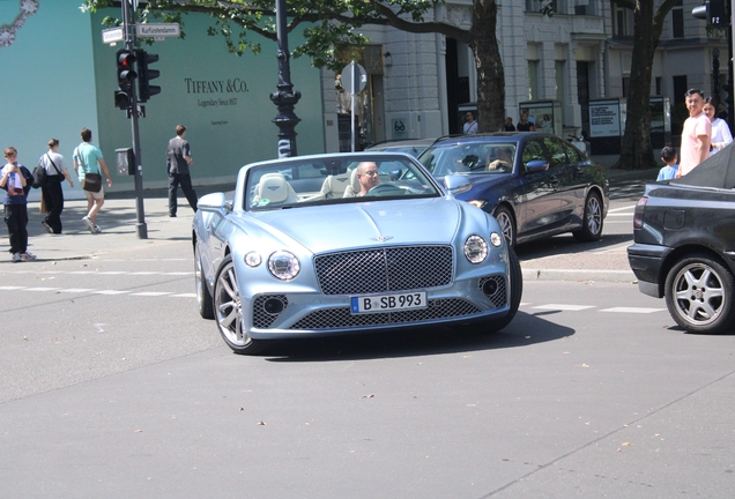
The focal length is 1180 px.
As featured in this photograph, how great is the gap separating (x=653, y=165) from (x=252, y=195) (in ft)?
86.6

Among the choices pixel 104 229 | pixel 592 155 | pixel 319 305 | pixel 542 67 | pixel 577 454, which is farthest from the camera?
pixel 542 67

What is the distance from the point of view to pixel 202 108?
1314 inches

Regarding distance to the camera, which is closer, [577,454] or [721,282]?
[577,454]

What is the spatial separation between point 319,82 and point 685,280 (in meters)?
30.1

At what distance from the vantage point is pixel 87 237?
842 inches

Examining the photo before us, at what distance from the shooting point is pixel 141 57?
20.3 meters

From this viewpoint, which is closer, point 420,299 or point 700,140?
point 420,299

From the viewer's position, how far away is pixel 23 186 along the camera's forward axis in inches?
707

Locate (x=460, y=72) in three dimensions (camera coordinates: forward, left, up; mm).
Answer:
(45094, -3561, 6790)

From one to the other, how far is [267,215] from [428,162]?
23.0ft

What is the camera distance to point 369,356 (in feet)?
27.3

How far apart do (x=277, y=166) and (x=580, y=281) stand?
391 cm

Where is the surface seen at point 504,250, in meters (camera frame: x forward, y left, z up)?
(8.54, -0.99, 0.00)

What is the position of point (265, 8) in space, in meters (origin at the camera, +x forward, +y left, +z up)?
(26.44, 2.30, 5.41)

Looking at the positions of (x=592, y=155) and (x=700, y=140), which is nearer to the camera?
(x=700, y=140)

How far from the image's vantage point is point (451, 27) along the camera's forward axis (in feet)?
91.5

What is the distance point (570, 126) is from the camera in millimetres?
51406

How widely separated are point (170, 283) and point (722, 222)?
24.8ft

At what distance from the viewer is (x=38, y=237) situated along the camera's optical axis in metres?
21.8

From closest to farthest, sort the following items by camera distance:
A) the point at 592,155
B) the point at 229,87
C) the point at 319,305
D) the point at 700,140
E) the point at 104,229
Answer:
1. the point at 319,305
2. the point at 700,140
3. the point at 104,229
4. the point at 229,87
5. the point at 592,155

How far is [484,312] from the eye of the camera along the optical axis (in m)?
8.32

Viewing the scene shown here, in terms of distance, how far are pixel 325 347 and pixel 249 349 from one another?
65cm
